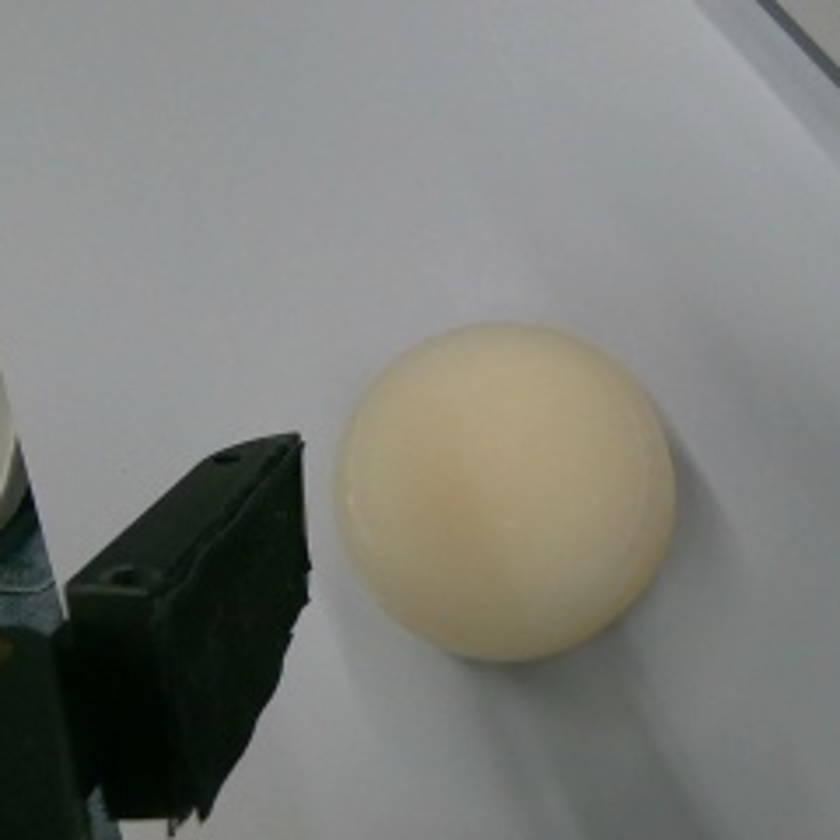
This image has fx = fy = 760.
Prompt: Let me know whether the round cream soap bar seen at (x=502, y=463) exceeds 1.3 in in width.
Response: yep

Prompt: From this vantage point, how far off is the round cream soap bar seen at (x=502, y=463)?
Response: 14.0 cm

